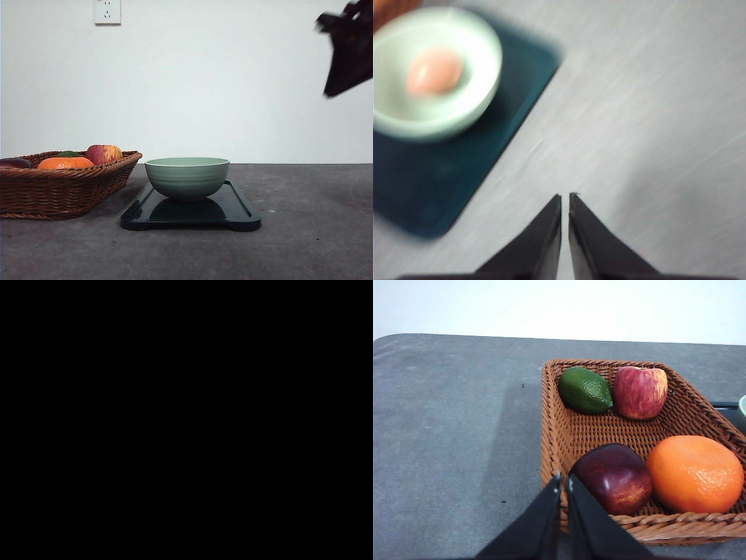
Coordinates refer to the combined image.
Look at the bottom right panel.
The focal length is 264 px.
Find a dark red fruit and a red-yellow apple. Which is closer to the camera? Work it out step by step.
Dark red fruit: pixel (614, 477), depth ≈ 19.8 cm
Red-yellow apple: pixel (640, 390), depth ≈ 33.0 cm
Comparison: 19.8 < 33.0
Closer to the camera: dark red fruit
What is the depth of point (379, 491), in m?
0.25
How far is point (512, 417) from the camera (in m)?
0.37
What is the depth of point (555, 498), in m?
0.10
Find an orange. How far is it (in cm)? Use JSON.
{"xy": [695, 473], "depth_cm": 20.8}
